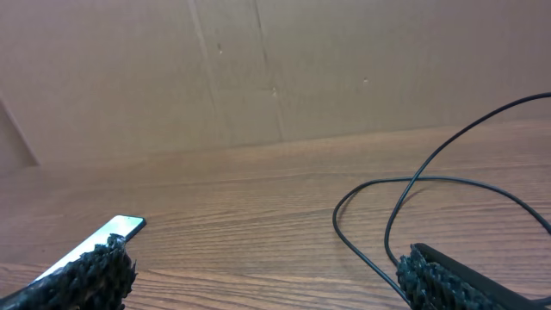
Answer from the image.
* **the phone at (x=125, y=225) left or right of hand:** Left
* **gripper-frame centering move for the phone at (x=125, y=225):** Left by 10 inches / down by 9 inches
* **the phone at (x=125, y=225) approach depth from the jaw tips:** 12 inches
